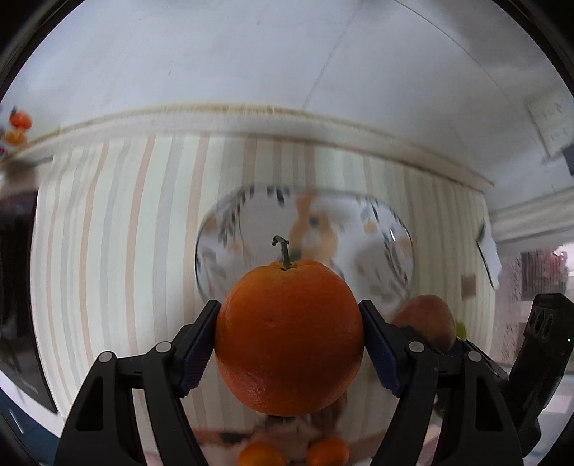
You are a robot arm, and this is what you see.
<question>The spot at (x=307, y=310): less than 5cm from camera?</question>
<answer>no</answer>
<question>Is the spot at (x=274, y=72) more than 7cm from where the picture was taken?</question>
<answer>yes</answer>
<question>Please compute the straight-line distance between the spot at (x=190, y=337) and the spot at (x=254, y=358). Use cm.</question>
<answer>approx. 2.8cm</answer>
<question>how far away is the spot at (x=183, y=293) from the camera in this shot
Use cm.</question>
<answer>approx. 22.8cm</answer>
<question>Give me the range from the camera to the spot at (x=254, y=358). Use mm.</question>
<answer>approx. 78mm</answer>
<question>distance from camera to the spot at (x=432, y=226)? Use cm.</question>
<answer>approx. 33.5cm</answer>
